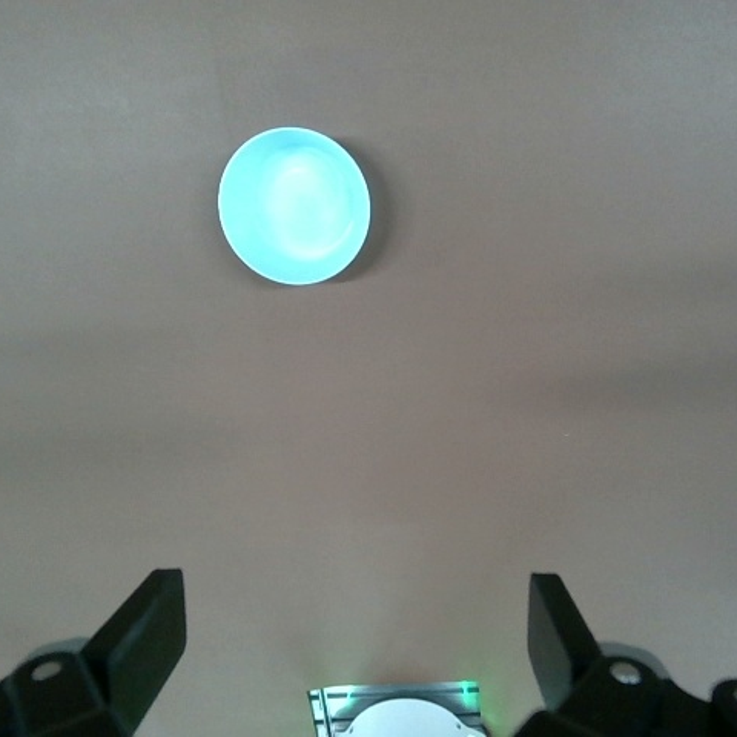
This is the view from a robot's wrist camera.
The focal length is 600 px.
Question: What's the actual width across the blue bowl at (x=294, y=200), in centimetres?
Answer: 12.0 centimetres

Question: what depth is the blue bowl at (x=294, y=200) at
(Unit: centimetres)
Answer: 50.1 centimetres

